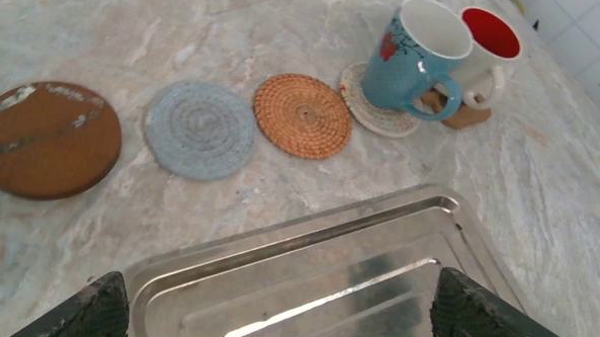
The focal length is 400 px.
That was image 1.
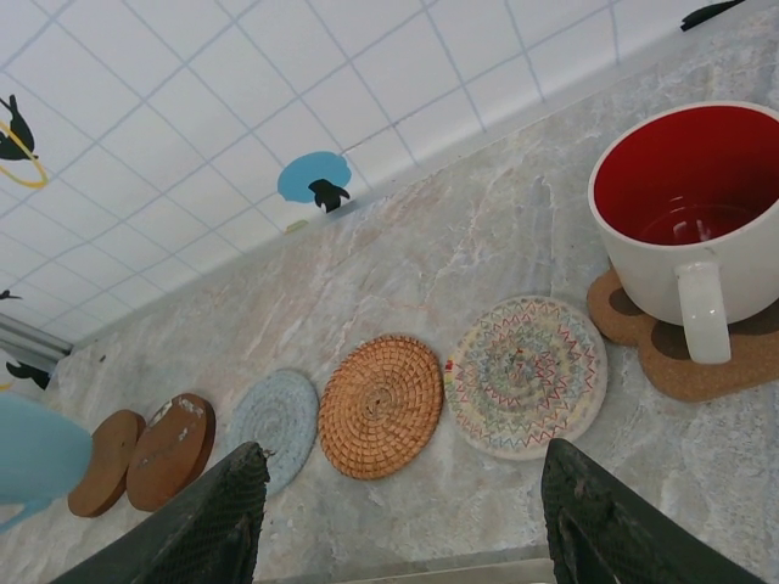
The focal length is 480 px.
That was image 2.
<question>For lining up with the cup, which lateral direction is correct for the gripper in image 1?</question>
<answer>right</answer>
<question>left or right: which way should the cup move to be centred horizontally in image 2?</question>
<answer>right</answer>
